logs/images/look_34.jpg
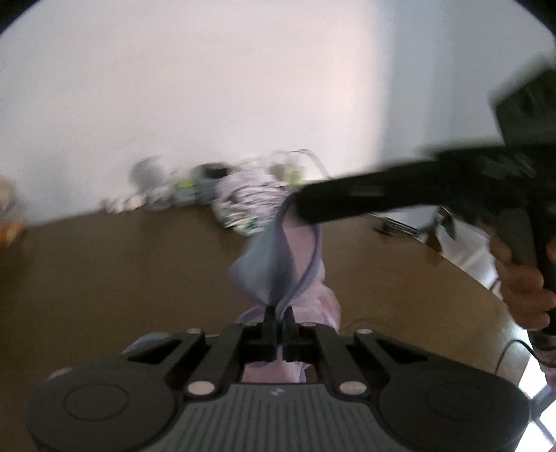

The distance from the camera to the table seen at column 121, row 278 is 35.9 centimeters.
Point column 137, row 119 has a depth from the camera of 54.0 centimeters.
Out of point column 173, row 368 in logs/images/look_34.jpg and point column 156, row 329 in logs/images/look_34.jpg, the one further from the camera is point column 156, row 329 in logs/images/look_34.jpg.
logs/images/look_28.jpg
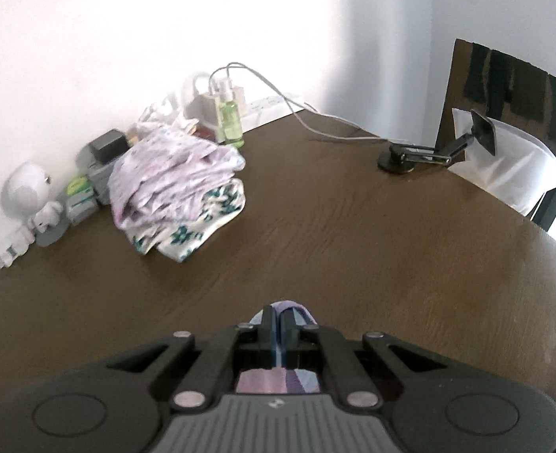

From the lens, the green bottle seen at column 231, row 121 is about 47.6 centimeters away.
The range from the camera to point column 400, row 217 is 34.3 centimeters.
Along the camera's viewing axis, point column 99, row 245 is 36.4 centimeters out.
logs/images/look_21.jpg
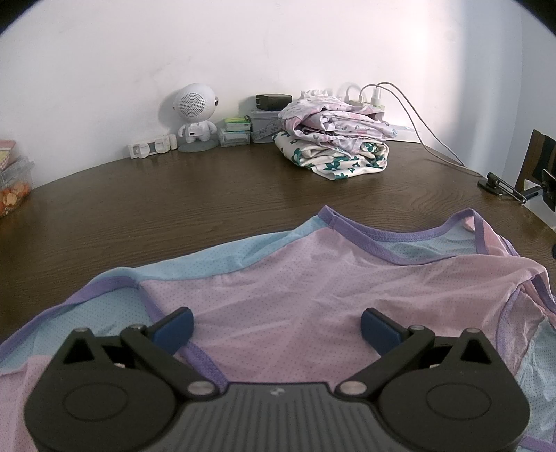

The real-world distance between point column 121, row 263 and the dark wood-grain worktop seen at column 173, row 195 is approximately 13.0 centimeters.
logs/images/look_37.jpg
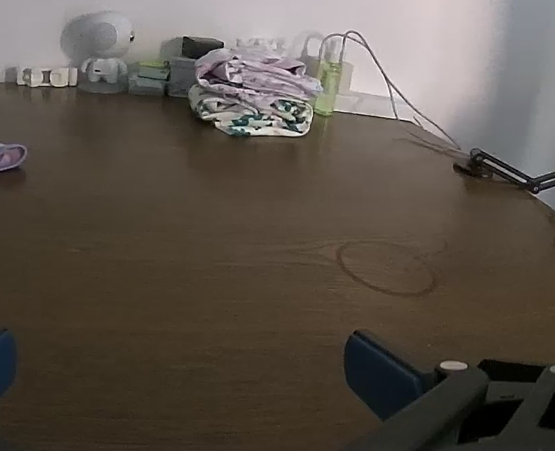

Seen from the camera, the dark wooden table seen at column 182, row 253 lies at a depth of 33.4 centimeters.
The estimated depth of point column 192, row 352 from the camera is 24.6 centimeters.
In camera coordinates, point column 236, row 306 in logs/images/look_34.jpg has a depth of 33.7 centimeters.
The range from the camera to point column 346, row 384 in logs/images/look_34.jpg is 6.0 centimeters.
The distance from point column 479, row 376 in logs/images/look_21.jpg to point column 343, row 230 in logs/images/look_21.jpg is 17.5 centimeters.
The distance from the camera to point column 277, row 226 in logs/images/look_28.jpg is 35.3 centimeters.
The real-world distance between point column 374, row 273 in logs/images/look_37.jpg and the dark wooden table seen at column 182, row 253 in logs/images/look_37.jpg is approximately 13.6 centimeters.
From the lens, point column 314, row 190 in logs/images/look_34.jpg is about 13.0 centimeters away.
